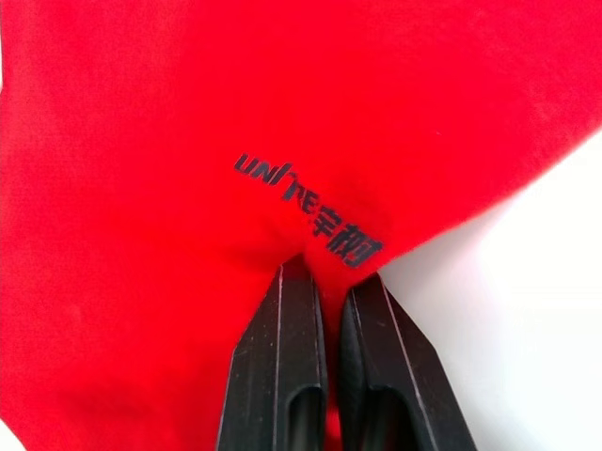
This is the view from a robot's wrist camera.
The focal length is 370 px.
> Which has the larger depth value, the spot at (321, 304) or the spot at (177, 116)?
the spot at (177, 116)
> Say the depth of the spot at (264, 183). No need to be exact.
about 93 mm
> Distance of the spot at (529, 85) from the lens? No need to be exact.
about 68 mm
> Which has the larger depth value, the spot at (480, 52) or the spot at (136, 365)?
the spot at (136, 365)
